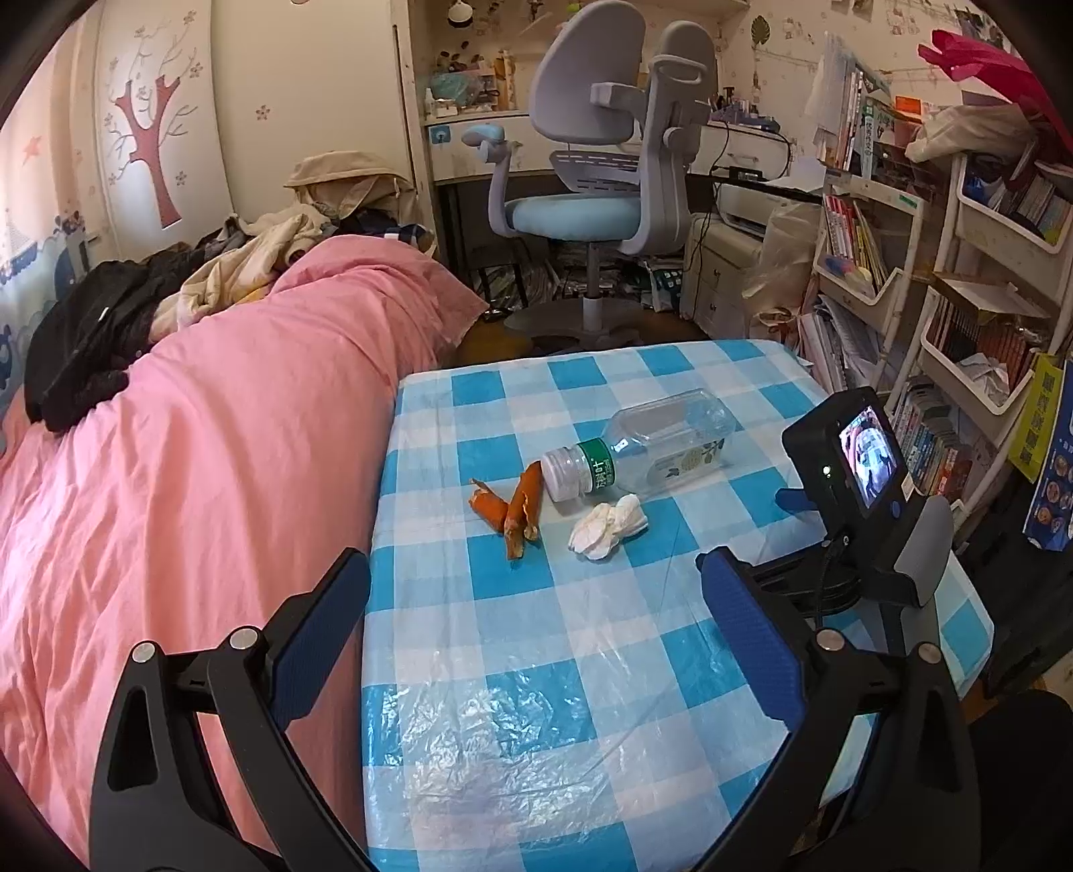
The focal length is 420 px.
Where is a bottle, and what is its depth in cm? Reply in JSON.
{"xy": [661, 443], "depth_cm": 29.7}
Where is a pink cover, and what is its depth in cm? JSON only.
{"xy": [202, 498], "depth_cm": 26.1}
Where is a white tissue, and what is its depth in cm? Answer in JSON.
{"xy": [594, 537], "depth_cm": 27.2}
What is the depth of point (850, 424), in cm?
16.5
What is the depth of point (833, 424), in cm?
16.2
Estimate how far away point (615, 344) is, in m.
1.045
